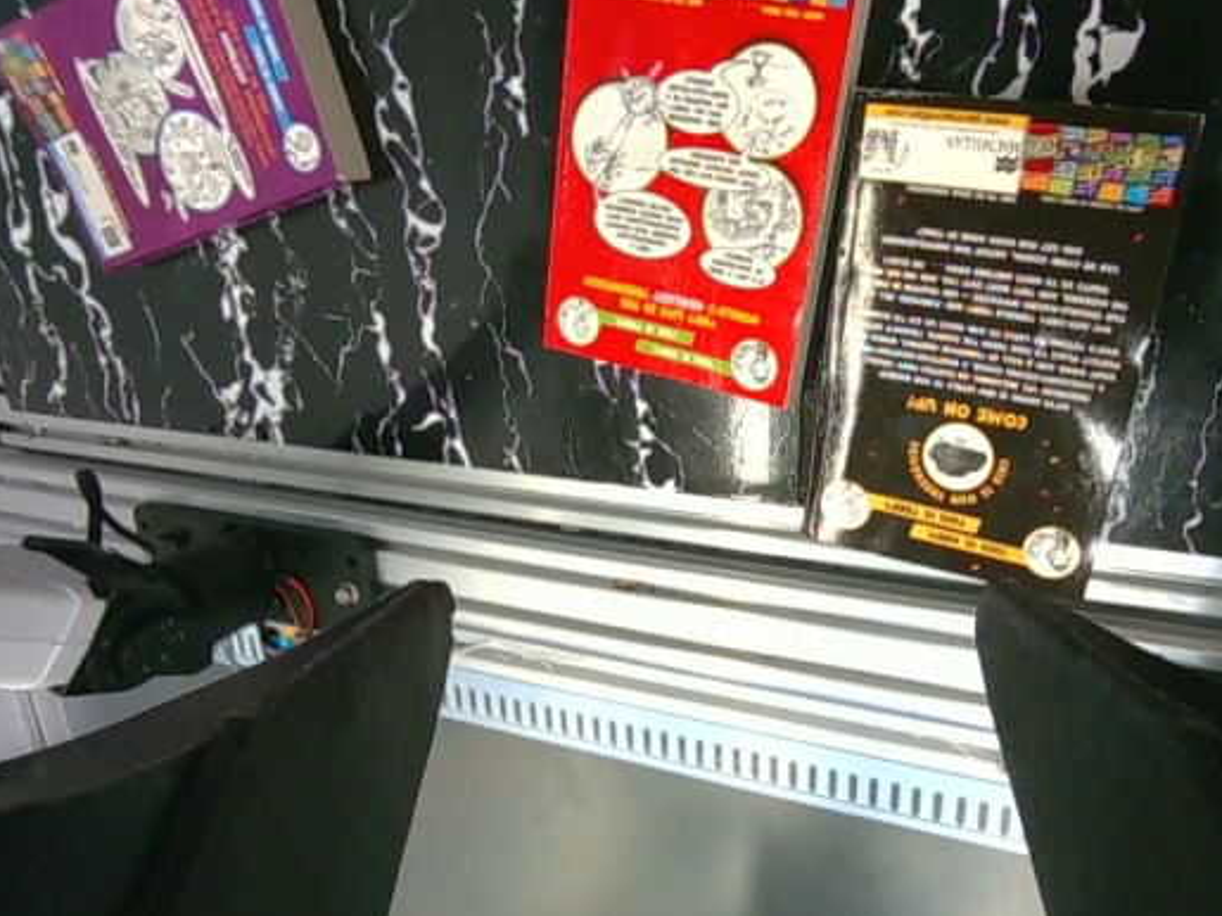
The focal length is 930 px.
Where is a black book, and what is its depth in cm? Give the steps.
Location: (1009, 226)
Endpoints: (934, 565), (1030, 105)
Size in the image = sqrt((1030 - 934)^2 + (565 - 105)^2) = 470 px
True size ≈ 19.2 cm
Distance = focal length * true size / size in the image = 930 * 19.2 / 470 = 38.0 cm
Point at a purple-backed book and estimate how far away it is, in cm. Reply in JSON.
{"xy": [176, 84], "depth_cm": 47.7}
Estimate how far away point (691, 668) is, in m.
0.508
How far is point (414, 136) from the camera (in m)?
0.468
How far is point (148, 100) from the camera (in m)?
0.488
